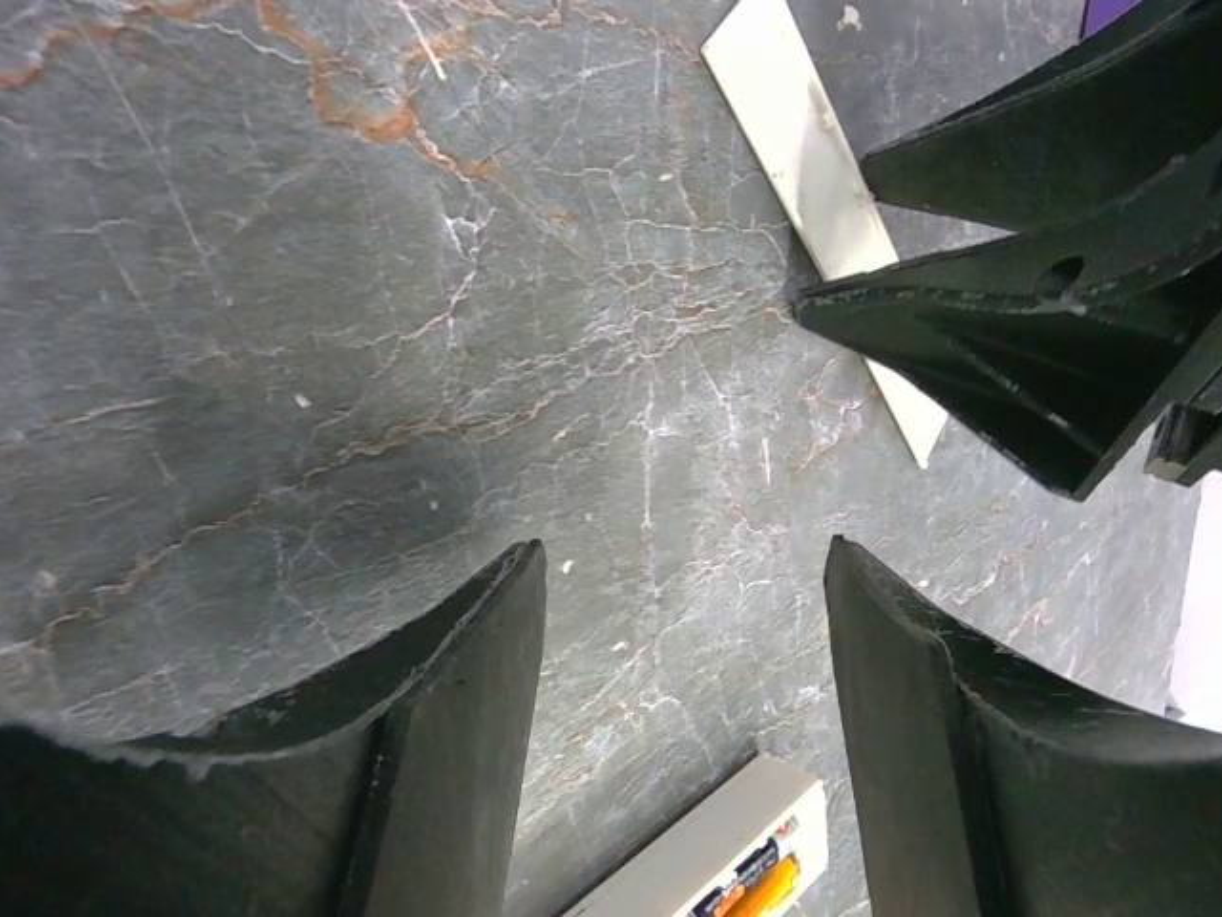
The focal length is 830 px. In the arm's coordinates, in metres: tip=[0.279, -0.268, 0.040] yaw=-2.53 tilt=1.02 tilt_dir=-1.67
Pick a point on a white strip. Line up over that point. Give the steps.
White strip: at (755, 52)
Spot straight below the gripper: (577, 537)
Gap right in the picture ≈ 0.050 m
Gap up in the picture ≈ 0.104 m
Picture right, in the arm's axes = (cos(yaw), sin(yaw)) = (cos(-2.53), sin(-2.53)) = (-0.819, -0.574)
Picture up, in the arm's axes = (-sin(yaw), cos(yaw)) = (0.574, -0.819)
Move = gap right * picture right + gap up * picture up = 0.050 * (-0.819, -0.574) + 0.104 * (0.574, -0.819) = (0.019, -0.114) m
New position = tip + move = (0.279, -0.268) + (0.019, -0.114) = (0.298, -0.382) m
Length of the move = sqrt(0.019^2 + (-0.114)^2) = 0.116 m
Lined up already (within 0.02 m)? 0.116 >= 0.02, so no
